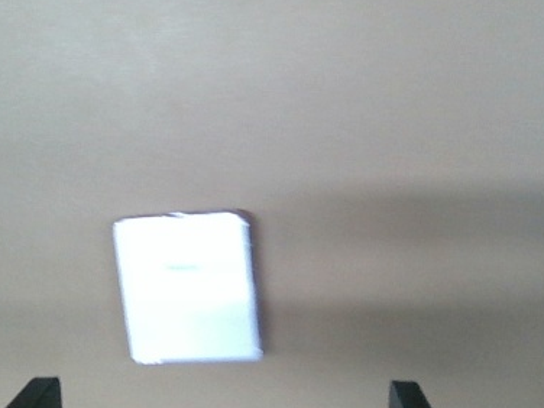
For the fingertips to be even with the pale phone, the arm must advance 0.165m.
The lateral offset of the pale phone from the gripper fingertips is 0.034m left.
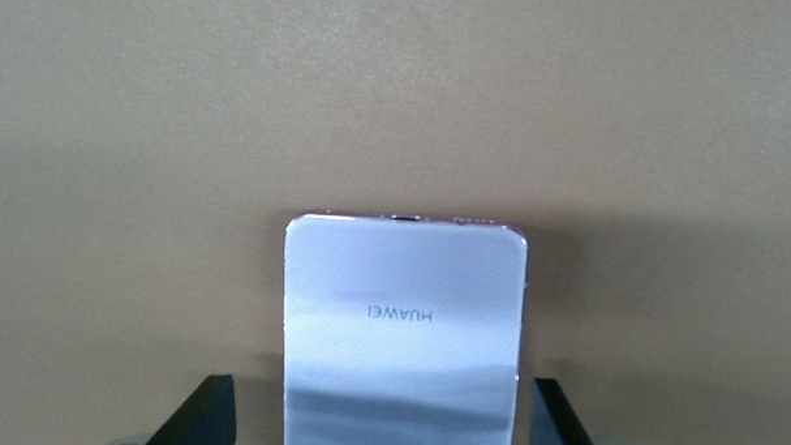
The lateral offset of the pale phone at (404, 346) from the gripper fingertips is 0.006m right.
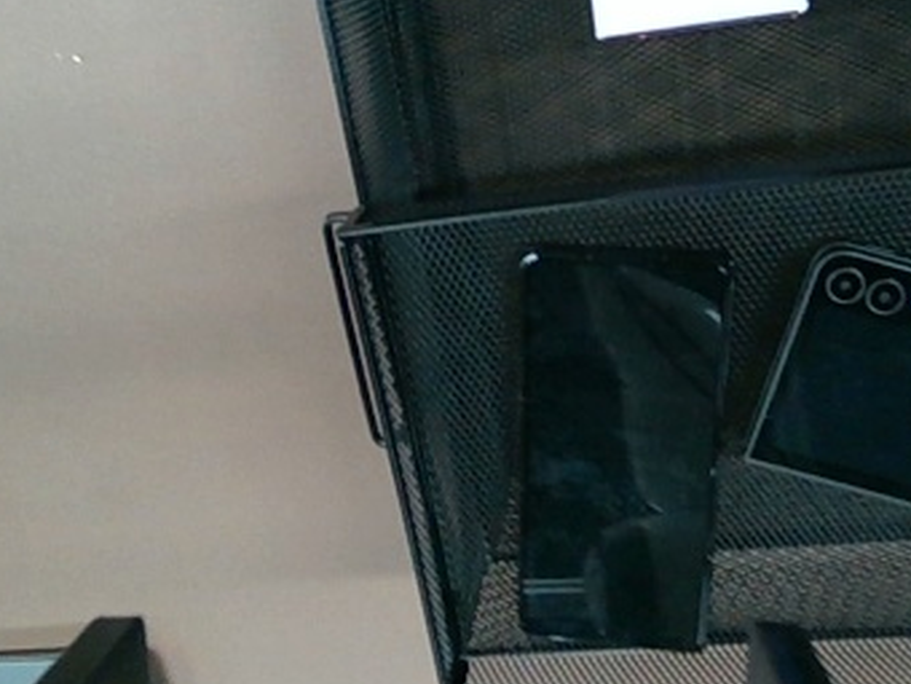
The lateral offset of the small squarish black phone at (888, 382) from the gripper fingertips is 0.130m right.
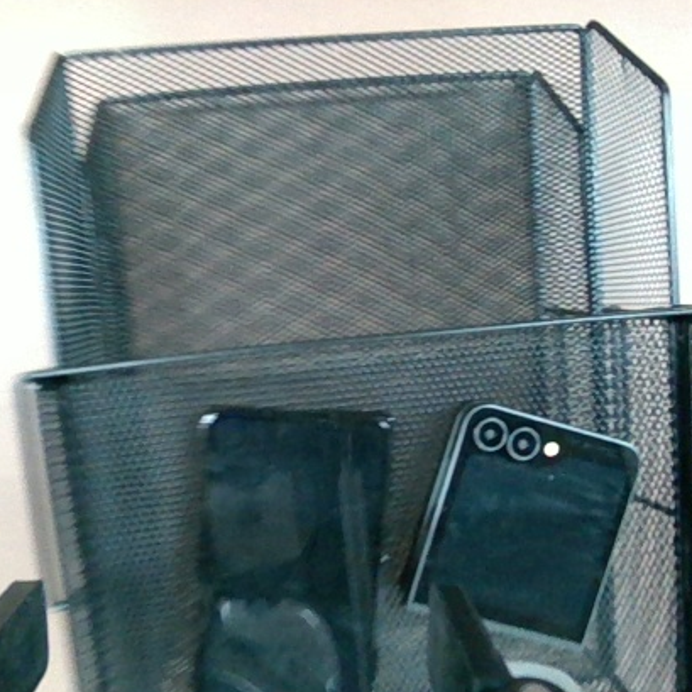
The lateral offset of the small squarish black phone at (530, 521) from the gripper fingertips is 0.102m right.
